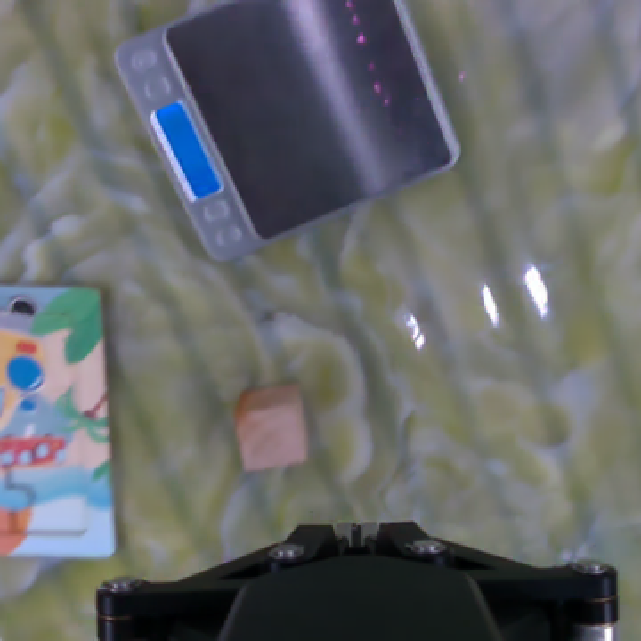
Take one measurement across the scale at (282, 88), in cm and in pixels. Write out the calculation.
True span ≈ 12.7 cm
Edge pixels: (164, 157), (419, 48)
Apparent span = √((419 − 164)² + (157 − 48)²) = 277 px
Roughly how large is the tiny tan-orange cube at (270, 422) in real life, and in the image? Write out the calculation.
True span ≈ 3.9 cm
Edge pixels: (266, 389), (276, 467)
Apparent span = √((276 − 266)² + (467 − 389)²) = 79 px
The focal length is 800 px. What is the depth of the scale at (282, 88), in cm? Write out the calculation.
Distance = focal length × true span / apparent span = 800 × 12.7 / 277 = 36.7 cm
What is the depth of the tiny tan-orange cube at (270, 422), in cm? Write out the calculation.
Distance = focal length × true span / apparent span = 800 × 3.9 / 79 = 39.5 cm
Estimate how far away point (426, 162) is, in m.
0.374
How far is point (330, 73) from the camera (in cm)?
36.1
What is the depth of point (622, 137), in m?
0.386
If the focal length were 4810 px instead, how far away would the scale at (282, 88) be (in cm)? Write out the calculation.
Distance = focal length × true span / apparent span = 4810 × 12.7 / 277 = 220.5 cm
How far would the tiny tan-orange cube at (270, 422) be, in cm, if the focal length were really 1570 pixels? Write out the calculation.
Distance = focal length × true span / apparent span = 1570 × 3.9 / 79 = 77.5 cm
